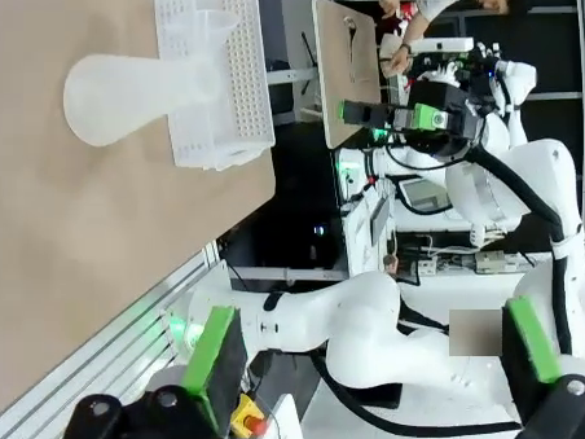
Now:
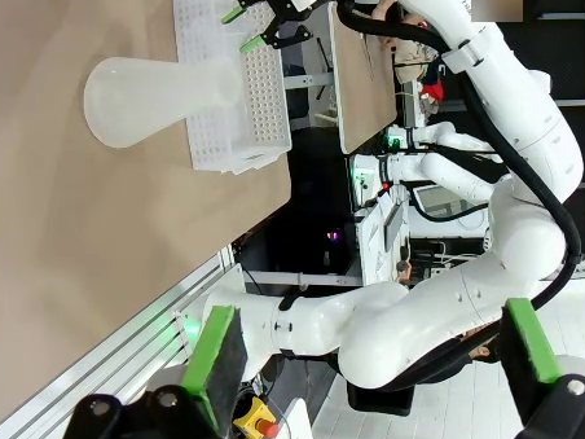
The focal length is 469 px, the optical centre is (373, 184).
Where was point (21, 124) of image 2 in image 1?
[2, 124]
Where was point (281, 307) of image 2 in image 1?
[267, 304]
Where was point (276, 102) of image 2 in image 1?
[259, 98]
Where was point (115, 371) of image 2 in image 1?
[104, 368]
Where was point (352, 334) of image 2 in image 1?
[341, 331]
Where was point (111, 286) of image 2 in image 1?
[95, 285]
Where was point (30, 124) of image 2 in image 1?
[11, 123]
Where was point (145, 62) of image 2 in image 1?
[126, 59]
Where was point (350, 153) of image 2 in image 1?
[335, 147]
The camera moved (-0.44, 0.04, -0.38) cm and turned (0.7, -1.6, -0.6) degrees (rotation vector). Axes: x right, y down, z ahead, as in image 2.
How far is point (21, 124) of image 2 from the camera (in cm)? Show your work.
Match in image 1: (2, 124)
Lens distortion: too large to triangulate
Depth ≈ 35.3 cm
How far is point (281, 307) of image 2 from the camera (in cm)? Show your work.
Match in image 1: (267, 304)
Lens distortion: small
Without the rotation = (267, 304) rotated by (-0.7, 1.6, 0.6) degrees = (279, 308)
Shift in x = 279 - 281 = -2 px, too small to triangulate
Depth ≈ 84.2 cm
